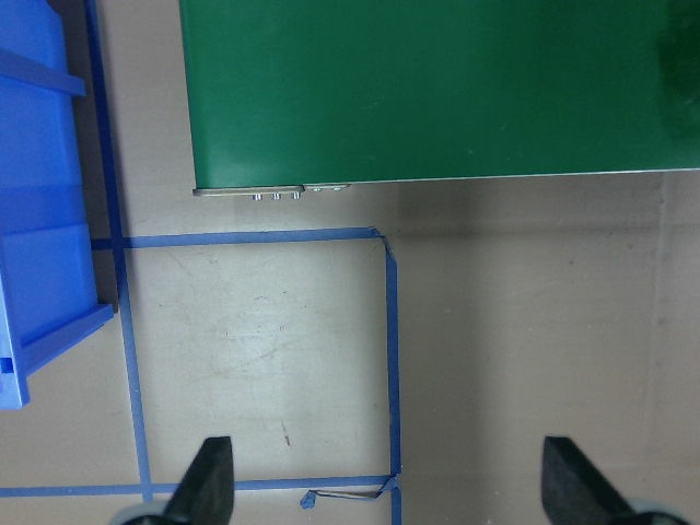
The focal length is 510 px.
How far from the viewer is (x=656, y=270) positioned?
1.488 ft

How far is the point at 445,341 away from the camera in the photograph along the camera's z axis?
464 mm

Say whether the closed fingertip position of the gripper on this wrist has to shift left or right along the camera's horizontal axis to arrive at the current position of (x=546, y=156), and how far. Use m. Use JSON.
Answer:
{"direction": "right", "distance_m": 0.127}

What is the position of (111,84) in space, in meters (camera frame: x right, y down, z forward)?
(-0.201, -0.150, 0.422)

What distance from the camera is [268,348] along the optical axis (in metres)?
0.463

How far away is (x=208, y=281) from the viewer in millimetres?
452

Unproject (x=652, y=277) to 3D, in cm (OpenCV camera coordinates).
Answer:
(26.9, 1.1, 45.5)

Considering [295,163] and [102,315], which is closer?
[295,163]

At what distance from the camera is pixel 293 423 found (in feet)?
1.563

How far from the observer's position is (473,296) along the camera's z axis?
1.498 feet

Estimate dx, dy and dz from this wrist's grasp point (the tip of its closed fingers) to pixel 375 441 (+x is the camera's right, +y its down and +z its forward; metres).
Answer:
(0.009, 0.110, 0.320)

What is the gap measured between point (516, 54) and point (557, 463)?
1.001 ft

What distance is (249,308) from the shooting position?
457 millimetres

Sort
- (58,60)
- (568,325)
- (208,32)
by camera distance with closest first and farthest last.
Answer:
(208,32) → (58,60) → (568,325)

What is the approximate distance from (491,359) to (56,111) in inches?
16.59

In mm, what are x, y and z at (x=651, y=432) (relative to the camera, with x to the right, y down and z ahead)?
(284, 160, 481)

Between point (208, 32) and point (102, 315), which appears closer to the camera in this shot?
point (208, 32)

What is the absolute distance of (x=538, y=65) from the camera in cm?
35.7

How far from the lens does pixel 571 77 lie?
358mm

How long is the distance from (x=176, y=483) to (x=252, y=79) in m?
0.378

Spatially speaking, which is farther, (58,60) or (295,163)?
(58,60)

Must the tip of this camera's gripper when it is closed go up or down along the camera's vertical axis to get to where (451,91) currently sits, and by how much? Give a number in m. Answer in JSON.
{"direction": "up", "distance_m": 0.180}

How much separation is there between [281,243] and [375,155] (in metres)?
0.128

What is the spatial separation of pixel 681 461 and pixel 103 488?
55.8 centimetres

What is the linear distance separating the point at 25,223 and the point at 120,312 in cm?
12.7

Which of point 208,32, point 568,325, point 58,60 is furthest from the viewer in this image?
point 568,325

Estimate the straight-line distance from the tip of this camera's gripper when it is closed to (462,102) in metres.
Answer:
0.272
